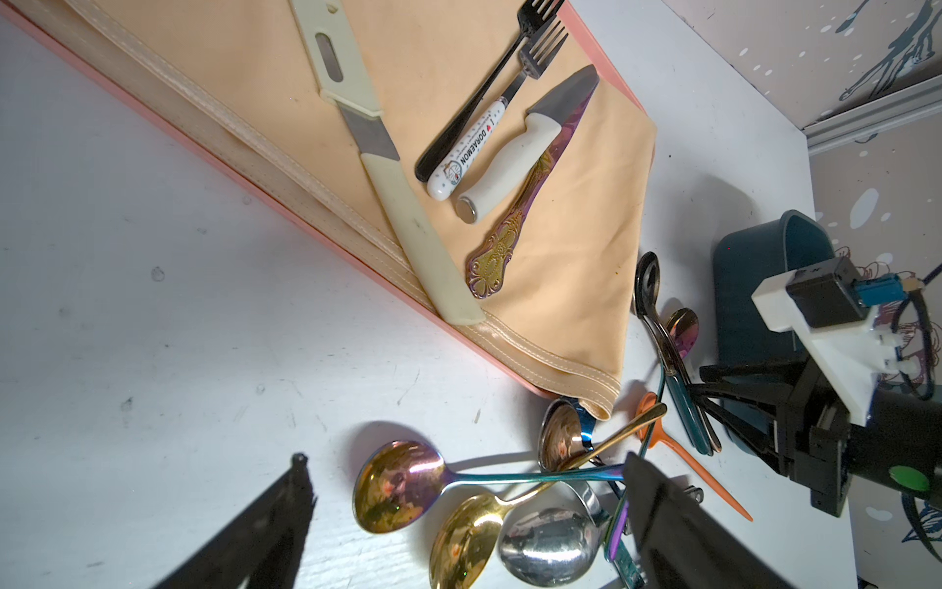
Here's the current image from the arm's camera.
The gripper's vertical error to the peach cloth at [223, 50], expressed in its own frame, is 111 mm up.
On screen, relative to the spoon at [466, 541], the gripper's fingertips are higher.
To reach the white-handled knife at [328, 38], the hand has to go left.
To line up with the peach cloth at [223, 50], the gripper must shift left.
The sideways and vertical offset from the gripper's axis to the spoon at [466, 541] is 2 mm to the left and 102 mm down.
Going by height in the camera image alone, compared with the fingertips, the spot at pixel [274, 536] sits lower.
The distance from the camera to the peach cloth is 151 mm.
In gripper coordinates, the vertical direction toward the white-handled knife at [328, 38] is up.
